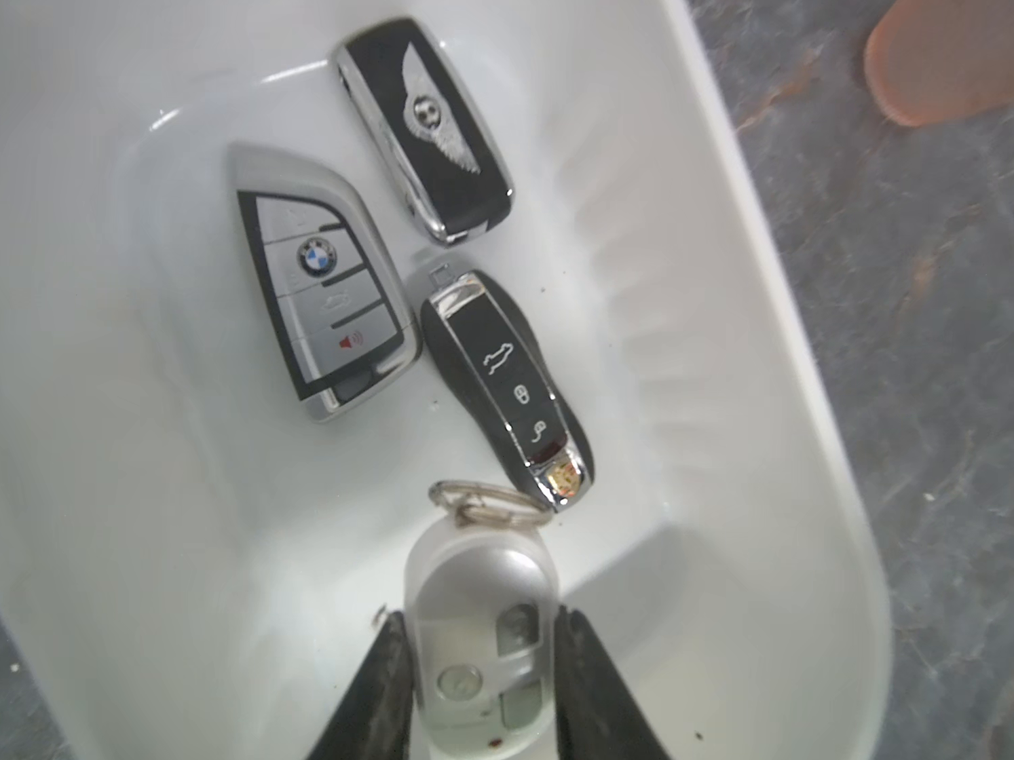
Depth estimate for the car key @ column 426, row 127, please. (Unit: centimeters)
13.8 centimeters.

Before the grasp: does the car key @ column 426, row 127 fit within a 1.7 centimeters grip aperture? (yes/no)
No.

